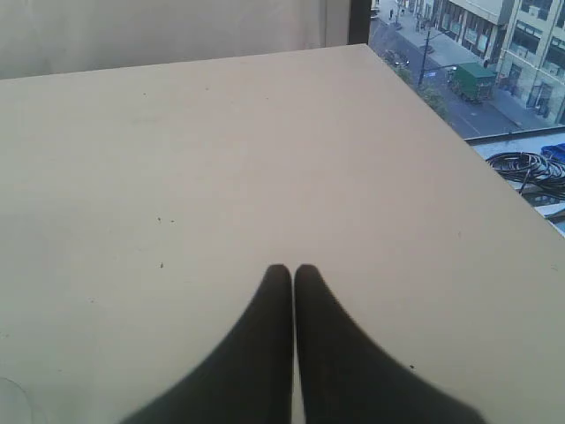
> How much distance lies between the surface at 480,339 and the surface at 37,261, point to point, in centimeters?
34.9 cm.
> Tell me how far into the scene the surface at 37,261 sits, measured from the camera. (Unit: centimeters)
36.5 cm.
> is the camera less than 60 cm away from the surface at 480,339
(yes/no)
Yes.
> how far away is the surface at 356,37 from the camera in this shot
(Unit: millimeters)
830 mm.
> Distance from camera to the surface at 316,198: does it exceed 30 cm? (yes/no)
Yes.
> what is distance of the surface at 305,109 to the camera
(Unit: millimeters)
590 mm.
